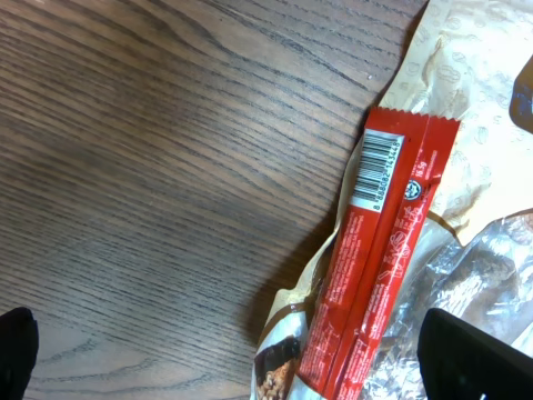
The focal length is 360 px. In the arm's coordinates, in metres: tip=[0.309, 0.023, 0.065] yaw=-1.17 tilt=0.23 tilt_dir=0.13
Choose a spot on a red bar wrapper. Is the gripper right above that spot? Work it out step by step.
Red bar wrapper: pixel (408, 139)
Where the gripper would land: (211, 235)
Error right in the picture ≈ 0.077 m
Error up in the picture ≈ 0.047 m
Picture right, in the arm's axes = (cos(yaw), sin(yaw)) = (cos(-1.17), sin(-1.17)) = (0.390, -0.921)
Picture up, in the arm's axes = (-sin(yaw), cos(yaw)) = (0.921, 0.390)
Move = error right * picture right + error up * picture up = 0.077 * (0.390, -0.921) + 0.047 * (0.921, 0.390) = (0.073, -0.053) m
Goal = tip + move = (0.309, 0.023) + (0.073, -0.053) = (0.382, -0.030) m
Length of the move = sqrt(0.073^2 + (-0.053)^2) = 0.090 m
Lined up (within 0.02 m)? 0.090 >= 0.02, so no
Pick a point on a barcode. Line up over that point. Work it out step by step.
Barcode: pixel (381, 143)
Where the gripper would land: (211, 235)
Error right in the picture ≈ 0.070 m
Error up in the picture ≈ 0.044 m
Picture right, in the arm's axes = (cos(yaw), sin(yaw)) = (cos(-1.17), sin(-1.17)) = (0.390, -0.921)
Picture up, in the arm's axes = (-sin(yaw), cos(yaw)) = (0.921, 0.390)
Move = error right * picture right + error up * picture up = 0.070 * (0.390, -0.921) + 0.044 * (0.921, 0.390) = (0.068, -0.047) m
Goal = tip + move = (0.309, 0.023) + (0.068, -0.047) = (0.377, -0.024) m
Length of the move = sqrt(0.068^2 + (-0.047)^2) = 0.083 m
Lined up before the move (within 0.02 m)? 0.083 >= 0.02, so no
